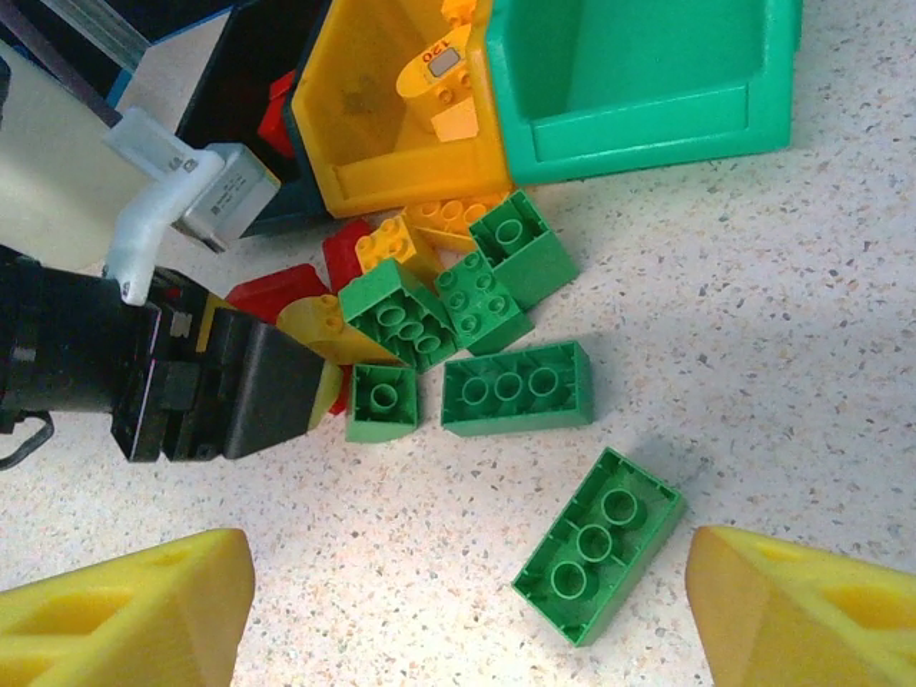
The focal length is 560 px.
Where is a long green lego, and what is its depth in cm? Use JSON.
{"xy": [611, 528], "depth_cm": 20.6}
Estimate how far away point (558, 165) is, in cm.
26.2
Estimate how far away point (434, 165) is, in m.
0.295
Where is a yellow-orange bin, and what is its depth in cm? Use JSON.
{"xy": [379, 179], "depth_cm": 31.4}
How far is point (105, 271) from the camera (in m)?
0.224
